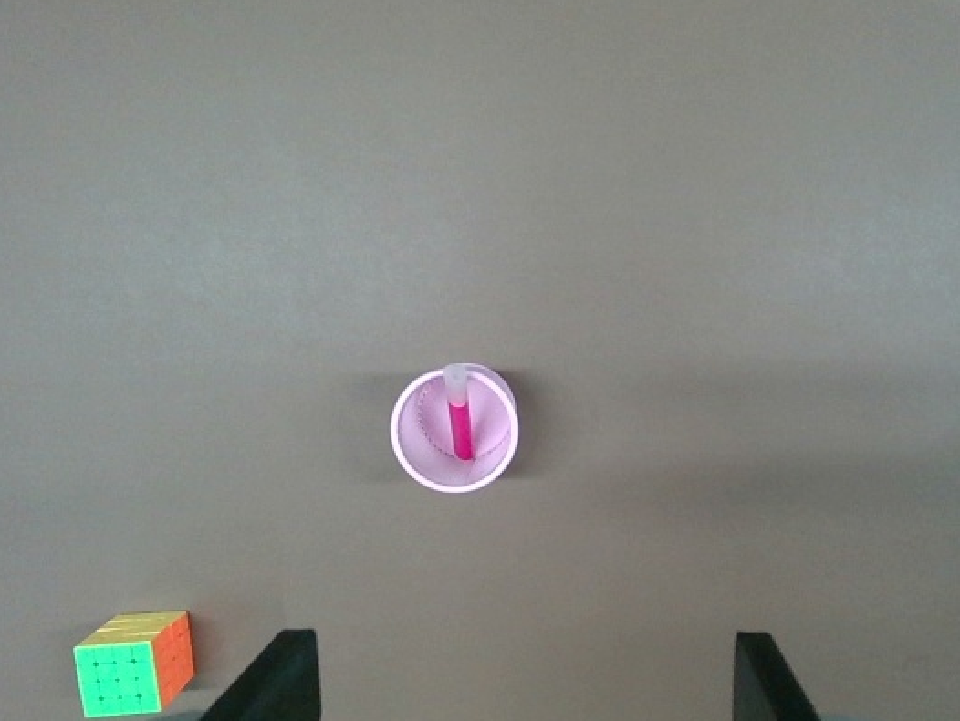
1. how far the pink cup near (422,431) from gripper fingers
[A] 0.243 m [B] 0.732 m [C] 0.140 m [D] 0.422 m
[D] 0.422 m
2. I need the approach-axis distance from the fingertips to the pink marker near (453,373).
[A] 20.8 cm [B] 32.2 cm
[B] 32.2 cm
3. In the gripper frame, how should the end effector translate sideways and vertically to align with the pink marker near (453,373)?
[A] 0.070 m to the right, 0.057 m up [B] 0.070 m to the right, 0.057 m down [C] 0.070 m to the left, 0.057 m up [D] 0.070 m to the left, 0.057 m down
[C] 0.070 m to the left, 0.057 m up
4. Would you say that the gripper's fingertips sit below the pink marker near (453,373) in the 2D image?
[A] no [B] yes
[B] yes
